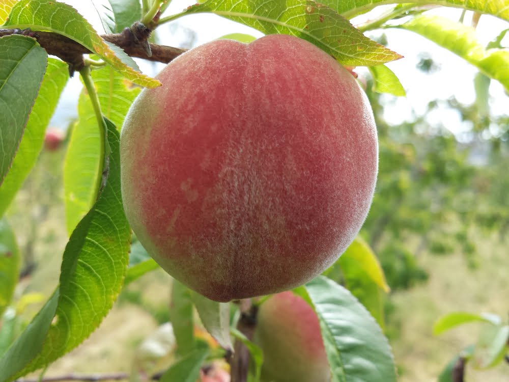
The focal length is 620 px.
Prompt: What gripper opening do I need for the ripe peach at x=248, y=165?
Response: around 6.9 cm

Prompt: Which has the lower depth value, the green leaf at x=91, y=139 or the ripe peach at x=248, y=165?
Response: the ripe peach

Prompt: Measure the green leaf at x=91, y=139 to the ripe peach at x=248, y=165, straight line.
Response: around 10.1 cm

